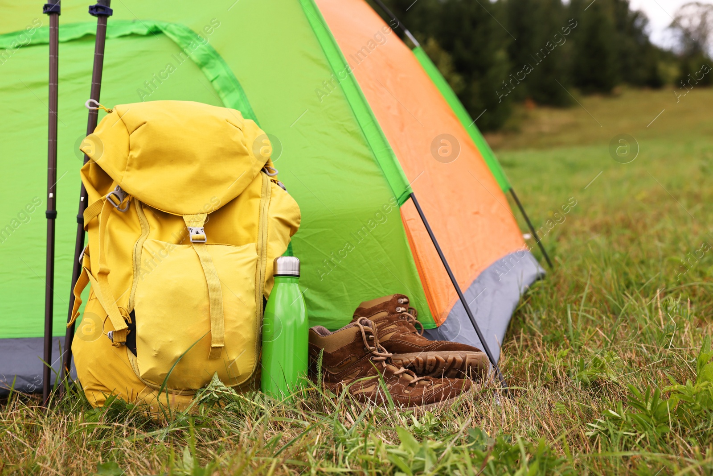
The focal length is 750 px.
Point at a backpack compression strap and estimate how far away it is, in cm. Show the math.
Position in the image: (103, 265)
Edges: (103, 198), (113, 345)
Apparent size = sqrt((113 - 103)^2 + (345 - 198)^2) = 147 px
Physical size: about 25.6 cm
Distance = focal length * physical size / apparent size = 750 * 25.6 / 147 = 130.6 cm
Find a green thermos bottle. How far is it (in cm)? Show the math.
Position in the image: (284, 332)
Edges: (281, 396), (288, 256)
Apparent size = sqrt((288 - 281)^2 + (396 - 256)^2) = 140 px
Physical size: about 24.7 cm
Distance = focal length * physical size / apparent size = 750 * 24.7 / 140 = 132.3 cm
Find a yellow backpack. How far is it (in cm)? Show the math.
Position in the image: (177, 250)
Edges: (153, 407), (198, 103)
Apparent size = sqrt((198 - 153)^2 + (407 - 103)^2) = 307 px
Physical size: about 53.9 cm
Distance = focal length * physical size / apparent size = 750 * 53.9 / 307 = 131.7 cm
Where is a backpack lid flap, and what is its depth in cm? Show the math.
Position in the image: (178, 153)
Edges: (82, 143), (264, 162)
Apparent size = sqrt((264 - 82)^2 + (162 - 143)^2) = 183 px
Physical size: about 32.7 cm
Distance = focal length * physical size / apparent size = 750 * 32.7 / 183 = 134.0 cm
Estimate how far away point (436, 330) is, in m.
1.545
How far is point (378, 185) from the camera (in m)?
1.555
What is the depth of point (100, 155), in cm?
131.0
